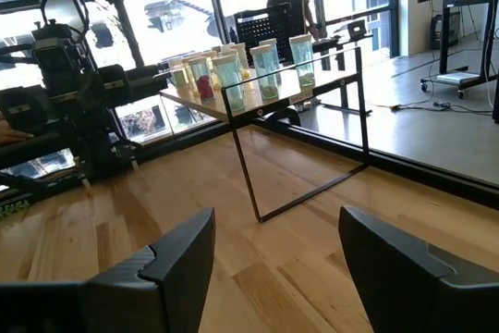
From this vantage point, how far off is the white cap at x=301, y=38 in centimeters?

Approximately 37.5 cm

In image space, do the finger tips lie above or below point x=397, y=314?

Above

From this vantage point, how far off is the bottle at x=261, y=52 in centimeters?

Approximately 37.4 cm

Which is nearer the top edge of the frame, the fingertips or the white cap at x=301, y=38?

The white cap at x=301, y=38

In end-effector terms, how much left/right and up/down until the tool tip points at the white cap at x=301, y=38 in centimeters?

Right: 4.9 cm, up: 7.4 cm

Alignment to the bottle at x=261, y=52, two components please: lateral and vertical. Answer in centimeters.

Left: 0.2 cm, up: 5.8 cm

